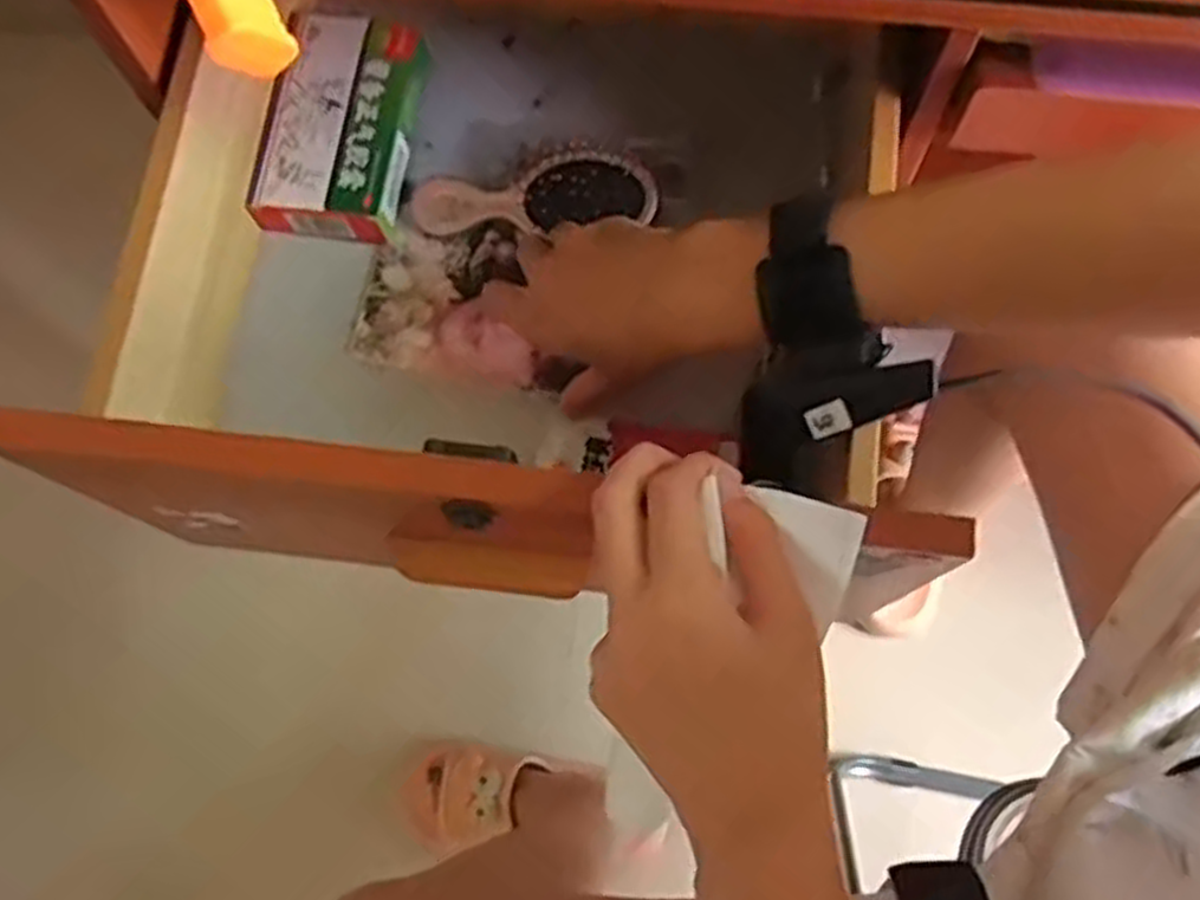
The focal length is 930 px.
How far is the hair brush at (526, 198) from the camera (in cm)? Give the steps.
Edge pixels: (407, 206), (655, 184)
Actual size parallel to the image plane ≈ 13.7 cm
Size in the image = sqrt((655 - 407)^2 + (206 - 184)^2) = 249 px
Distance = focal length * actual size / size in the image = 930 * 13.7 / 249 = 51.2 cm
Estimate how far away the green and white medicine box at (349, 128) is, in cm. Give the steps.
Edge pixels: (362, 17), (316, 237)
Actual size parallel to the image plane ≈ 12.7 cm
Size in the image = sqrt((362 - 316)^2 + (237 - 17)^2) = 225 px
Distance = focal length * actual size / size in the image = 930 * 12.7 / 225 = 52.5 cm
